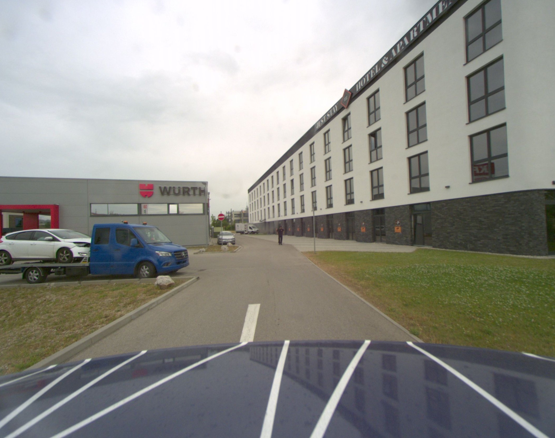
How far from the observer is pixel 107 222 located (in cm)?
2245

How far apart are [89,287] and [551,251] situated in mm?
21241

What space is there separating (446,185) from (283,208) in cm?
3221

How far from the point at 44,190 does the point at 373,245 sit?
28.0 meters

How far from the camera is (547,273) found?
680cm

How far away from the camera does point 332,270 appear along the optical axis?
951cm

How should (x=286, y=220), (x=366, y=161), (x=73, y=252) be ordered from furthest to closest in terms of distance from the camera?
(x=286, y=220), (x=366, y=161), (x=73, y=252)

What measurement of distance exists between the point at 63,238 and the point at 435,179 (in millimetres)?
19790

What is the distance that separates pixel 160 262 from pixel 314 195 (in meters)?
25.0

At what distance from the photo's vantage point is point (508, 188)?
10.5 meters

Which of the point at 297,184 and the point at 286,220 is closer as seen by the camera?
the point at 297,184

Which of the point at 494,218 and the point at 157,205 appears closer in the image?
the point at 494,218

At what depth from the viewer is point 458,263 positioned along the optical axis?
9.31 metres

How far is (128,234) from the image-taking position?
9419 millimetres

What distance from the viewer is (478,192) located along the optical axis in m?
11.7

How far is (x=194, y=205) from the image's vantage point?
967 inches

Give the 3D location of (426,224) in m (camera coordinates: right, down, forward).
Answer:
(9.90, 0.34, 15.23)

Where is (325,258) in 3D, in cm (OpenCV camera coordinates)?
(275, 221, 1319)

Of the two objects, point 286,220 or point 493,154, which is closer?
point 493,154

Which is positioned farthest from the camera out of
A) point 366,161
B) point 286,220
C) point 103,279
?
point 286,220

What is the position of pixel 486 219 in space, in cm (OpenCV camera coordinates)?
(1040, 5, 1135)

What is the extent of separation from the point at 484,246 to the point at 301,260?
919 centimetres

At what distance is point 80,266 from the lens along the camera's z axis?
9.41m
